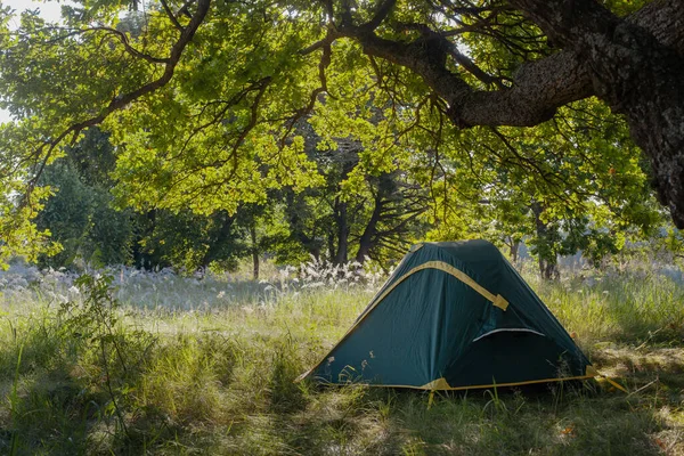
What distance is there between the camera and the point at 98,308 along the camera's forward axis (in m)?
5.11

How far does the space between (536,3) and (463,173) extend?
17.0 ft

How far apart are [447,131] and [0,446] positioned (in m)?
6.28

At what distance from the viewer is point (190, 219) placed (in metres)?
19.7

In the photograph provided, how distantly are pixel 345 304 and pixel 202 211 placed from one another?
2453 millimetres

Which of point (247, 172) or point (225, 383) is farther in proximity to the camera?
point (247, 172)

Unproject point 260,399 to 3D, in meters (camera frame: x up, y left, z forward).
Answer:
(-1.49, 0.71, 5.65)

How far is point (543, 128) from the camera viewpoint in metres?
8.12

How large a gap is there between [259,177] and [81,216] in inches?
444

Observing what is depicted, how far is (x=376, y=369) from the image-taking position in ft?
20.4

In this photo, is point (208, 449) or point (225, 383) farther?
point (225, 383)

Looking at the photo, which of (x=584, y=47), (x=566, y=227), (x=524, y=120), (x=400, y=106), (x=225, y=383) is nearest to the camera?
(x=584, y=47)

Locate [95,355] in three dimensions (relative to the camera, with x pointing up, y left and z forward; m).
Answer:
(-1.27, 2.46, 6.47)

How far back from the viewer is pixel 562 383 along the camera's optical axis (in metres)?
5.67

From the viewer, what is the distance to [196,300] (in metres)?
12.1

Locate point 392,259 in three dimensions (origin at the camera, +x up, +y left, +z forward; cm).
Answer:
(-107, -173, 2217)

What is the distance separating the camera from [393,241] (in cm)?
2259

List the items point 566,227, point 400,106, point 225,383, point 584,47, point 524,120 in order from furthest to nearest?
point 400,106 → point 566,227 → point 225,383 → point 524,120 → point 584,47

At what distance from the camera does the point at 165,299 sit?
37.8 ft

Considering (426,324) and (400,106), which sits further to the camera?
(400,106)

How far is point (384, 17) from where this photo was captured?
7113mm

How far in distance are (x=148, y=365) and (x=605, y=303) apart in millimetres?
6302

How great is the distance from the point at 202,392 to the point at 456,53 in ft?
13.5
